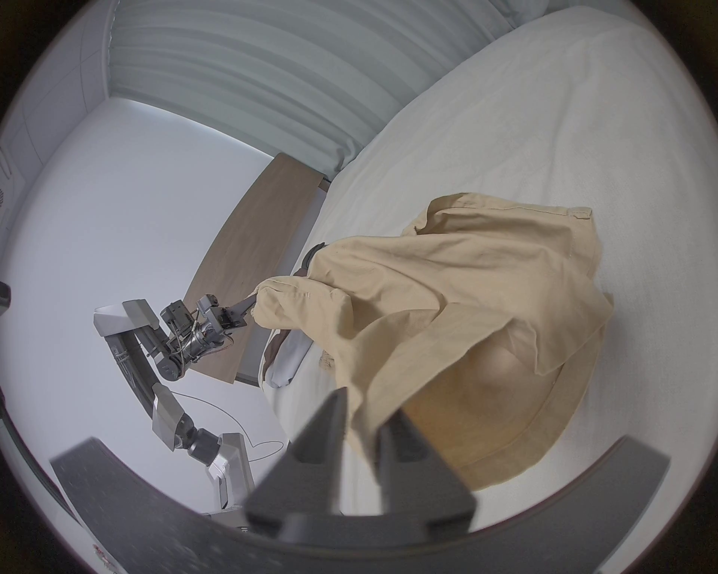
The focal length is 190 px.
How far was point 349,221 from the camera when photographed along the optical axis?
24.57 inches

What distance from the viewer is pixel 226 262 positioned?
0.925 m

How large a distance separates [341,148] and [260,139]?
0.593 meters

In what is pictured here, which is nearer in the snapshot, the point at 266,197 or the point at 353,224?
the point at 353,224

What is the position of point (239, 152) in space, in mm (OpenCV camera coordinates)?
(-869, -991, 1110)

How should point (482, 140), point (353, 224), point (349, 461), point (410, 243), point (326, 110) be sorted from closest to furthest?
point (410, 243), point (349, 461), point (482, 140), point (353, 224), point (326, 110)

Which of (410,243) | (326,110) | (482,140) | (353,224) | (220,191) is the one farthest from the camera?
(220,191)

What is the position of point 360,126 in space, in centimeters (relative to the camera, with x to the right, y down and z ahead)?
(1.8, -99.2, 98.6)

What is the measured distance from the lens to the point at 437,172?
1.043 ft

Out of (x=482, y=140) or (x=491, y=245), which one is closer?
(x=491, y=245)

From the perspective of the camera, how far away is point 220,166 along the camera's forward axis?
1025 millimetres

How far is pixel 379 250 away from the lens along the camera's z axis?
20.8cm

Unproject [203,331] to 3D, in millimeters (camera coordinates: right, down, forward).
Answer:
(-297, 85, 308)

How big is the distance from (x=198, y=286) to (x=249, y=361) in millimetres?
474

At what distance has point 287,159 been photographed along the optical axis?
3.999 feet

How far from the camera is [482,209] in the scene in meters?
0.164

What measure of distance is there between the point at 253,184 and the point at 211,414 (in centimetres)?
139.8

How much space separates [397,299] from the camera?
0.196m

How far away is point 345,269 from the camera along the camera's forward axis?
24.9 cm

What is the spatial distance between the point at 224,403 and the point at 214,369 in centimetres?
19.9

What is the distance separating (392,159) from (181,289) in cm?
118.9

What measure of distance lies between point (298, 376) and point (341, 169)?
1.350m

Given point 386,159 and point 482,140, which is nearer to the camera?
point 482,140
